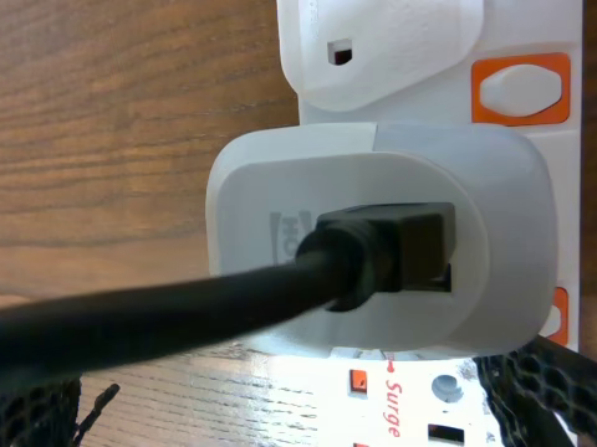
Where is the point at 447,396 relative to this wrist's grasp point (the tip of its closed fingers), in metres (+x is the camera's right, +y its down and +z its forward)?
(0.046, 0.010, 0.013)

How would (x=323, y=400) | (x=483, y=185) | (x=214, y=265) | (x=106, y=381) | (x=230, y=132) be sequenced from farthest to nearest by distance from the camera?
(x=106, y=381) → (x=230, y=132) → (x=323, y=400) → (x=214, y=265) → (x=483, y=185)

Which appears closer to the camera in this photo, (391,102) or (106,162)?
(391,102)

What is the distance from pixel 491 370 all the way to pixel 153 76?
148mm

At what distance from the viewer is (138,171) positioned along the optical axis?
0.161m

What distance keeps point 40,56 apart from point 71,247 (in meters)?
0.087

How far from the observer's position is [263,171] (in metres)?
0.082

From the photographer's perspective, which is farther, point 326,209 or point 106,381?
point 106,381

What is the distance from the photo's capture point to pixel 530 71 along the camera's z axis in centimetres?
9.5

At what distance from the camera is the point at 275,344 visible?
8.9 cm

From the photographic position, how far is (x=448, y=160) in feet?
0.239

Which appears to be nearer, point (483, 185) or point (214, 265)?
point (483, 185)

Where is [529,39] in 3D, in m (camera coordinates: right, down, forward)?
(0.052, -0.041, 0.094)

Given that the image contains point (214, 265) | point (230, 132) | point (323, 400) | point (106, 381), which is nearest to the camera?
point (214, 265)

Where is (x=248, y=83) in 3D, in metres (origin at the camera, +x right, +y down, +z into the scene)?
(-0.018, -0.050, 0.142)

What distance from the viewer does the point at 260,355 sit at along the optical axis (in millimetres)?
154

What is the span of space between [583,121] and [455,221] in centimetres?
7.3

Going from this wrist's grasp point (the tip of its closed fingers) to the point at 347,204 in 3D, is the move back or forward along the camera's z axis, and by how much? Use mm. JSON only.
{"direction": "back", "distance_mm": 19}

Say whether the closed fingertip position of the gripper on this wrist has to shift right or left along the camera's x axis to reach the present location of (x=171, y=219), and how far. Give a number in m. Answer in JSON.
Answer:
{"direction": "left", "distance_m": 0.043}

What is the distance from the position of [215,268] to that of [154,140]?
8.7 cm

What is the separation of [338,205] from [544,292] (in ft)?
0.123

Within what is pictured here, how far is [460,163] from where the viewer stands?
72mm

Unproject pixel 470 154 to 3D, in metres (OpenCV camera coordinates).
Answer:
(0.030, -0.012, 0.073)

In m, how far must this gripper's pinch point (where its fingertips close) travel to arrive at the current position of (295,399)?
0.065

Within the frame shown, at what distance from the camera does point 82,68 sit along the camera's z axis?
16.4 centimetres

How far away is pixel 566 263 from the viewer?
0.102 metres

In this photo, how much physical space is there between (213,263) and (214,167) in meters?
0.022
